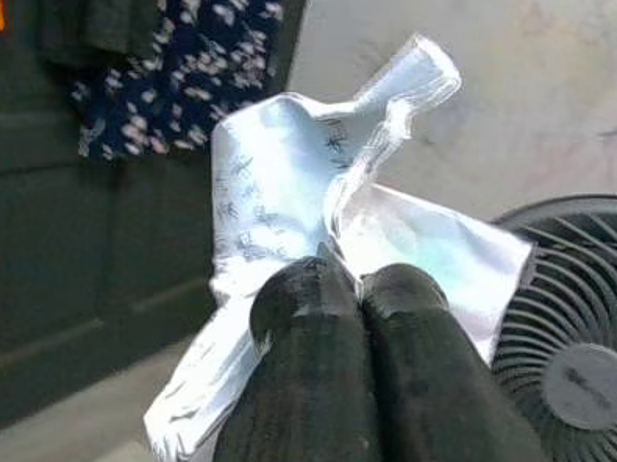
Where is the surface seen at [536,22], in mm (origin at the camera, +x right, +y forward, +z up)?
(382, 1081, 348)

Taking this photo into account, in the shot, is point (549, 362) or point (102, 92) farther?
point (102, 92)

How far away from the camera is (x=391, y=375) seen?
7.0 cm

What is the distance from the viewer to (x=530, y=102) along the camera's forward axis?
1.11m

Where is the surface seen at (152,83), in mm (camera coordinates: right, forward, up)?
(-237, 972, 223)

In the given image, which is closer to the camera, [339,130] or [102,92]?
[339,130]

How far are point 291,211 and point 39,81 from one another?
0.87 m

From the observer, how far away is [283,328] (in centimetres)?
7.6

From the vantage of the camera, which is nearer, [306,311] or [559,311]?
[306,311]

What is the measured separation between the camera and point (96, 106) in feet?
3.04

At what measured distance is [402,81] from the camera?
112mm

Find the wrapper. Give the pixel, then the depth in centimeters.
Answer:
(305, 191), 12.8 centimeters

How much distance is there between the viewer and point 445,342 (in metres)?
0.07

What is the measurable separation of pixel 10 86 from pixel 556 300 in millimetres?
746

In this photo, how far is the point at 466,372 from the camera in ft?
0.22

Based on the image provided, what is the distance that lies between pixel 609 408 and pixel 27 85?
0.80 m

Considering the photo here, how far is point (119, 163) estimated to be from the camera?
1058 millimetres

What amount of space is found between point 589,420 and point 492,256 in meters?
0.36
